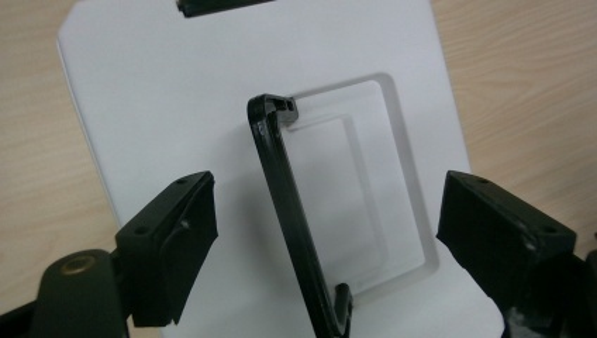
Question: Camera-to-point at (149, 266) range?
A) 0.4 in
B) 0.7 in
C) 1.4 in
D) 2.6 in
Answer: D)

Question: Say which is nearer to the lens: the point at (573, 61) or the point at (49, 244).
A) the point at (49, 244)
B) the point at (573, 61)
Answer: A)

Question: What is the distance between the camera and the point at (497, 95)?
A) 13.4 in
B) 48.2 in
C) 91.4 in
D) 25.4 in
Answer: A)

Question: Tell me the distance from the viewpoint to the point at (541, 155).
A) 14.2 in
B) 24.3 in
C) 8.3 in
D) 4.8 in
Answer: A)

Question: Determine whether the point at (64, 78) is positioned farther from the camera than the point at (568, 235).
A) Yes
B) No
Answer: A)

Question: Based on this photo, what's the distance between the point at (149, 266) and the point at (541, 155)?
A) 3.7 in
B) 1.7 in
C) 7.9 in
D) 17.2 in
Answer: D)

Question: distance between the point at (573, 61) and the point at (64, 78)?
A) 21.0 in
B) 38.4 in
C) 70.4 in
Answer: A)

